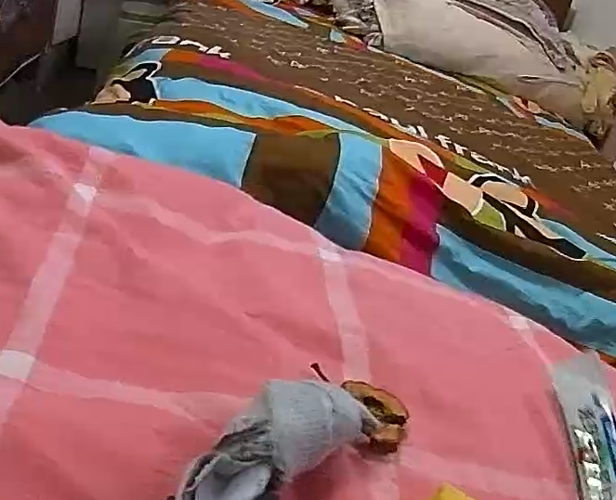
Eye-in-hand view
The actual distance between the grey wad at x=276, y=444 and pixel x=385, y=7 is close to 185 cm.
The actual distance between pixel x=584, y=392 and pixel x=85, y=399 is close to 19 cm.
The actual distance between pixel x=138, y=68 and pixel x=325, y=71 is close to 49 cm.
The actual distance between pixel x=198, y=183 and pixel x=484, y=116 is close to 127 cm.
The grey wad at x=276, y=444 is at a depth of 12 cm.
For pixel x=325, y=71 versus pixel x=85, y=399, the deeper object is pixel x=325, y=71.
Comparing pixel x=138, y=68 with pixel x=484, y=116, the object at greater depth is pixel x=484, y=116.
